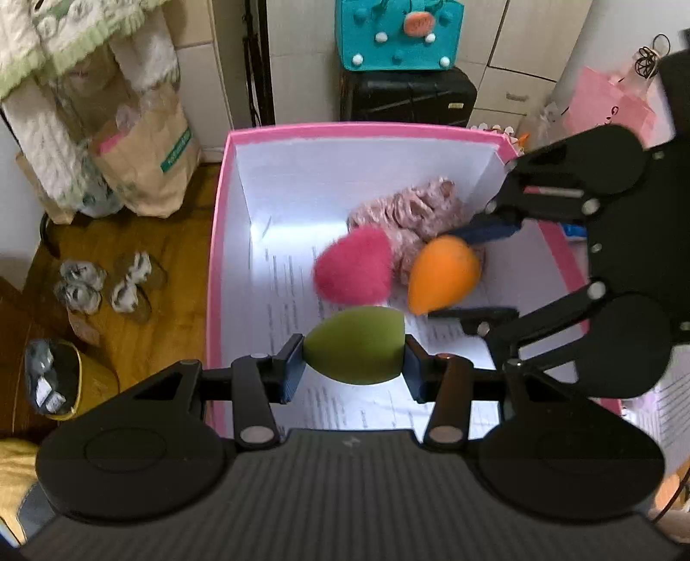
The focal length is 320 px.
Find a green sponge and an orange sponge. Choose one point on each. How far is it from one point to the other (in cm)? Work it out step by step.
Green sponge: pixel (355, 345), depth ≈ 13.8 cm
Orange sponge: pixel (444, 271), depth ≈ 17.7 cm
Difference in the image plane ≈ 6.0 cm
Depth difference = 17.7 - 13.8 = 3.9 cm
Total distance = √(difference in the image plane² + depth difference²) = √(6.0² + 3.9²) = 7.2 cm
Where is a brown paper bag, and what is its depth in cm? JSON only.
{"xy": [146, 164], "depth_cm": 73.7}
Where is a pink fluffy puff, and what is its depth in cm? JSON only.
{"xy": [354, 269], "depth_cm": 23.2}
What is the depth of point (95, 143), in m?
0.686
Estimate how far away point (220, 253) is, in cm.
15.5
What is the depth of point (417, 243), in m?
0.249
